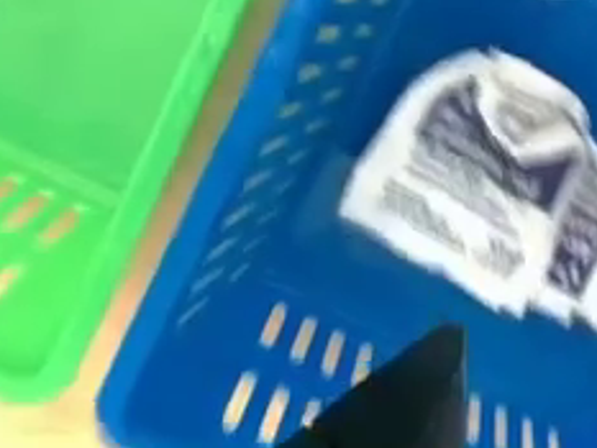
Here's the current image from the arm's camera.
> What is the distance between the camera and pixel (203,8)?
It's 176 mm away.
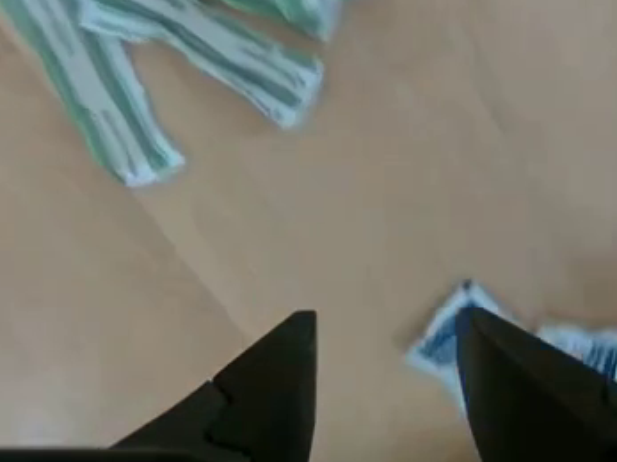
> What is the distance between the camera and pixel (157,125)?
It's 228 mm away.
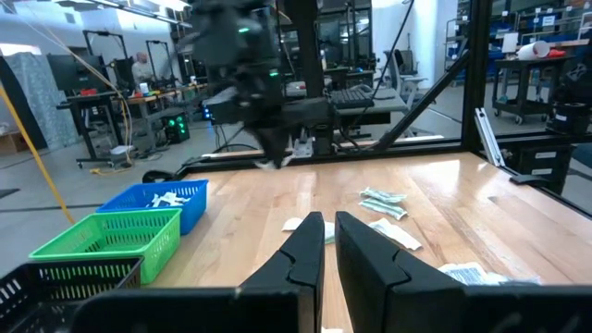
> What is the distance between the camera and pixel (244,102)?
It's 364 mm away.
